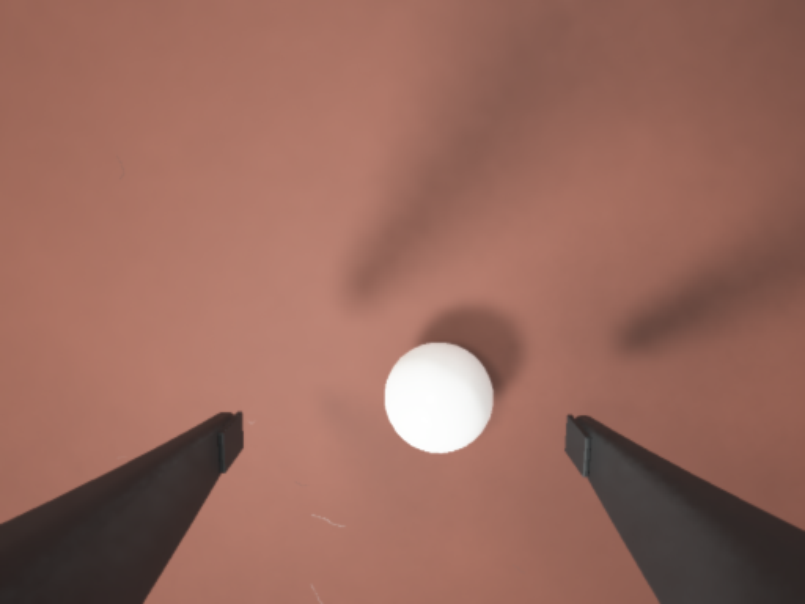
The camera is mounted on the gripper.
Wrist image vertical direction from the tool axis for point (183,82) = up
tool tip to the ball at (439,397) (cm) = 1.7
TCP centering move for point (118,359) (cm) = left 13.6, up 0.0
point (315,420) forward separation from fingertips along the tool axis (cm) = 6.5
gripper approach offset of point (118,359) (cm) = 8.2
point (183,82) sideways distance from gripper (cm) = left 8.5
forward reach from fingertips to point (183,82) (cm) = 5.2
